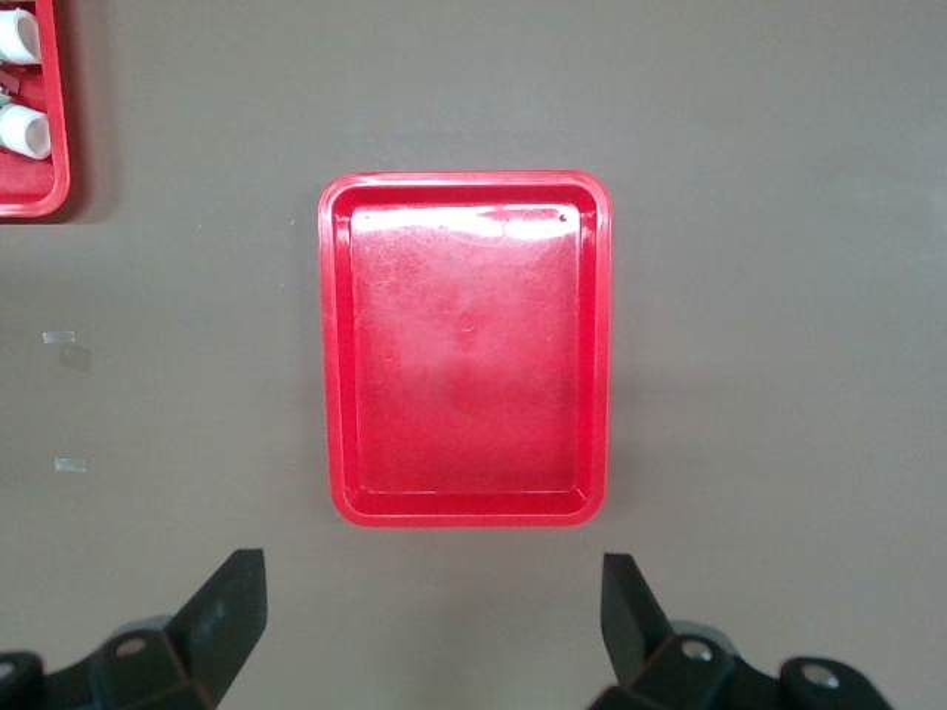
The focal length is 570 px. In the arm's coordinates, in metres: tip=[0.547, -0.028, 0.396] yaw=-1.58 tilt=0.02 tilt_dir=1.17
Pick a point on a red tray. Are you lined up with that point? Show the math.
Red tray: at (468, 280)
Where the gripper would land: (470, 374)
Error right in the picture ≈ -0.001 m
Error up in the picture ≈ 0.091 m
Picture right, in the arm's axes = (cos(yaw), sin(yaw)) = (cos(-1.58), sin(-1.58)) = (-0.009, -1.000)
Picture up, in the arm's axes = (-sin(yaw), cos(yaw)) = (1.000, -0.009)
Move = error right × picture right + error up × picture up = -0.001 × (-0.009, -1.000) + 0.091 × (1.000, -0.009) = (0.091, 0.000) m
Goal = tip + move = (0.547, -0.028) + (0.091, 0.000) = (0.638, -0.028) m
Distance to move = √(0.091² + 0.000²) = 0.091 m
Lined up (within 0.02 m)? 0.091 ≥ 0.02, so no
